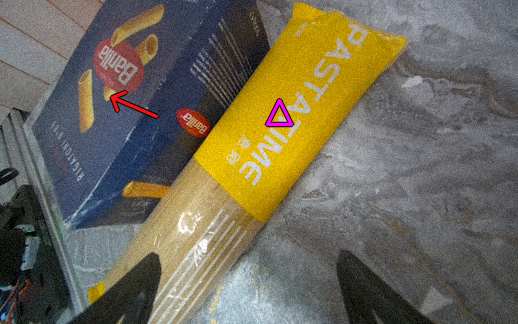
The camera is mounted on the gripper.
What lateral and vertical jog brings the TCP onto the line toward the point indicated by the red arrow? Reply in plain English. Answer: 10.0cm to the left and 6.4cm up, roughly.
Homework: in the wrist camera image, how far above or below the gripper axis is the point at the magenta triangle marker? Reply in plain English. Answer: Offset is 5.7cm up.
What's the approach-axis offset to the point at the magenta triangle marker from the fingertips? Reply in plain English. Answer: Roughly 6.7cm ahead of the tips.
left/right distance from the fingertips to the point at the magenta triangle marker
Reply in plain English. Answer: Close to 2.6cm to the right.
